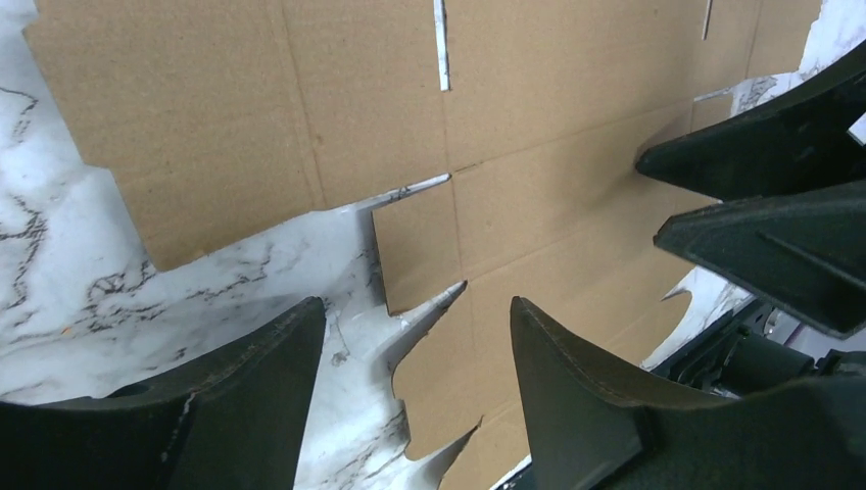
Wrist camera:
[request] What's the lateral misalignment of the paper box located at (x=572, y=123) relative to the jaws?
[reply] 0.070 m to the right
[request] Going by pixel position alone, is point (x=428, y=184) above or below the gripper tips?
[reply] Above
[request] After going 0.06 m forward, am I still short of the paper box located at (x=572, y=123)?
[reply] Yes
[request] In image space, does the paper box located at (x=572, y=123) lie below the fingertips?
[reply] No
